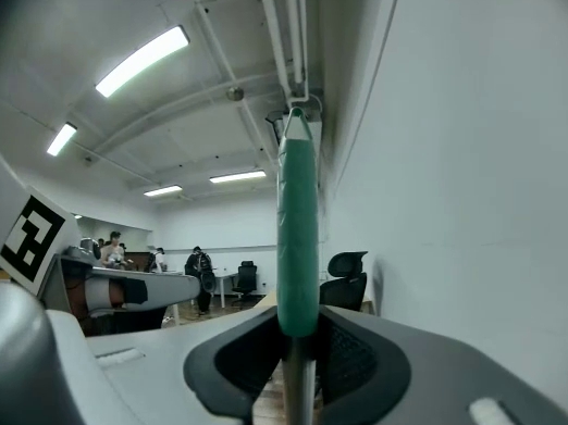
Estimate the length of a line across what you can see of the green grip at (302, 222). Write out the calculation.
Actual span ≈ 2.2 cm
Endpoints: (278, 222), (317, 222)
Apparent span = 317 − 278 = 39 px
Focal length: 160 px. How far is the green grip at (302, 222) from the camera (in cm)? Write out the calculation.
Distance from the camera = focal length × actual span ÷ apparent span = 160 × 2.2 ÷ 39 = 9.0 cm
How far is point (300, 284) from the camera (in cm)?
8.6
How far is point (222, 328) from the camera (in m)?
0.067
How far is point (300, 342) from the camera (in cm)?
8.3
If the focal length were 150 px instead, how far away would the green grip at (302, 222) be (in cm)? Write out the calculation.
Distance from the camera = focal length × actual span ÷ apparent span = 150 × 2.2 ÷ 39 = 8.5 cm
